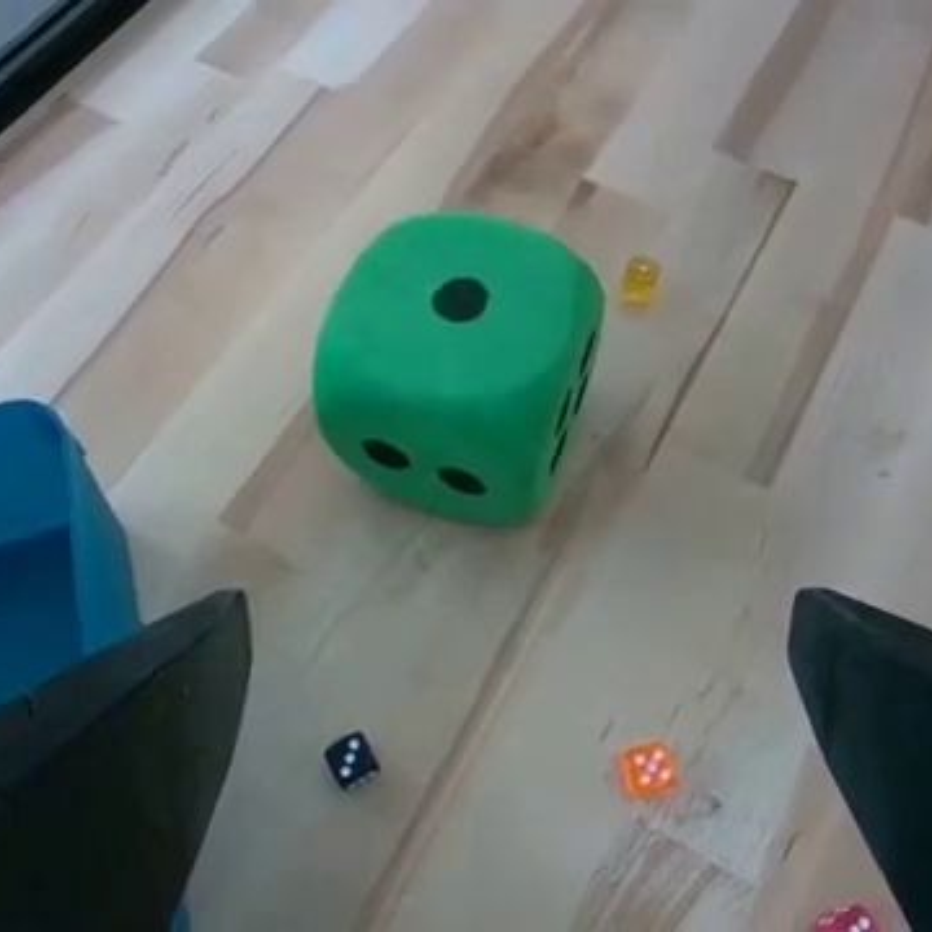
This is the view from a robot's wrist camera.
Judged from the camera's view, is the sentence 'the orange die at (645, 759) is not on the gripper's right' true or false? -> false
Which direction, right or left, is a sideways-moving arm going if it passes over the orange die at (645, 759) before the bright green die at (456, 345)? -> left
